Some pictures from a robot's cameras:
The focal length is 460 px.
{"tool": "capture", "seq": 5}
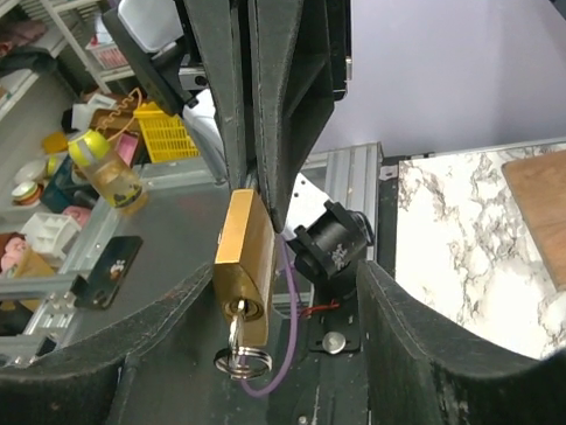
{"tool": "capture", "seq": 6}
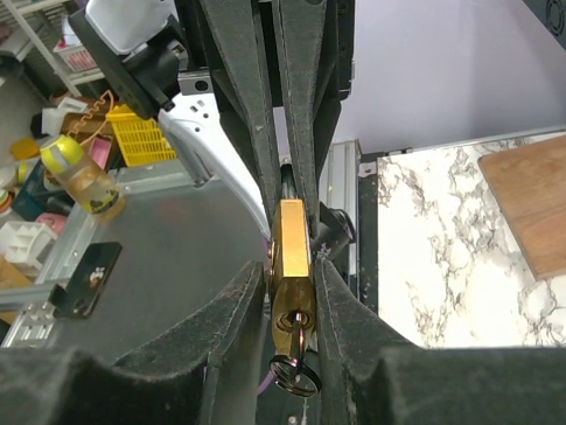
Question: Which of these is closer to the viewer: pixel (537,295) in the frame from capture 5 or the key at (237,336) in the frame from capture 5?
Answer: the key at (237,336) in the frame from capture 5

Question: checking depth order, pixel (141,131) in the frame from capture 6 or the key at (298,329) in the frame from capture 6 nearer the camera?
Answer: the key at (298,329) in the frame from capture 6

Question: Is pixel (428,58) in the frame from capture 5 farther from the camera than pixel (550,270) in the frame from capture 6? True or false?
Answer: true

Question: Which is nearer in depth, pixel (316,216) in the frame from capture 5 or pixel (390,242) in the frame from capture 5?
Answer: pixel (316,216) in the frame from capture 5

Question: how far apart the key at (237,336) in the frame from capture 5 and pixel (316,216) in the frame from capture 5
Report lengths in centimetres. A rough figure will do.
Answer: 41 centimeters

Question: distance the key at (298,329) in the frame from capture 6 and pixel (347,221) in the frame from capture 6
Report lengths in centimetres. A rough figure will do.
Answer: 45 centimeters

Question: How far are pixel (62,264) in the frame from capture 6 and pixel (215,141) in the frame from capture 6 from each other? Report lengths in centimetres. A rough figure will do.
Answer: 50 centimeters

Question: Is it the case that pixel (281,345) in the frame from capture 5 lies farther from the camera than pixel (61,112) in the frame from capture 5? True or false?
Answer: false

